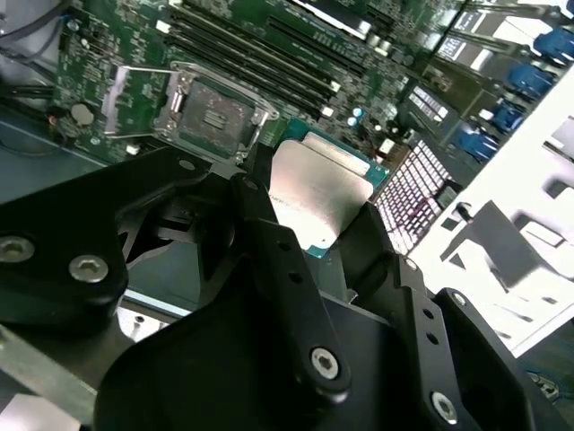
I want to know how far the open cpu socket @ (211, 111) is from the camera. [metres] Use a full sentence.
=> Measured from the camera, the open cpu socket @ (211, 111) is 0.325 metres away.
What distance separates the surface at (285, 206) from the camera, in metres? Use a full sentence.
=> The depth of the surface at (285, 206) is 0.148 metres.
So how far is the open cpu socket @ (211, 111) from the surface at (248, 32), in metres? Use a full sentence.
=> The distance separating the open cpu socket @ (211, 111) and the surface at (248, 32) is roughly 0.075 metres.
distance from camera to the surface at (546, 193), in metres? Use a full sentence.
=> Measured from the camera, the surface at (546, 193) is 0.372 metres away.
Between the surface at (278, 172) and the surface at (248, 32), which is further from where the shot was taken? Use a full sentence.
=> Ranking the surface at (248, 32) and the surface at (278, 172) by depth, the farther comes out as the surface at (248, 32).
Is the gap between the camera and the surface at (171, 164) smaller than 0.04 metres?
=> no
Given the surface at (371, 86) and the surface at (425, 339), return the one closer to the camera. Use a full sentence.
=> Of the surface at (371, 86) and the surface at (425, 339), the camera is closer to the surface at (425, 339).
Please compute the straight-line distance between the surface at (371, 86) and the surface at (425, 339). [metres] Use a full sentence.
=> The vector from the surface at (371, 86) to the surface at (425, 339) has a length of 0.272 metres.
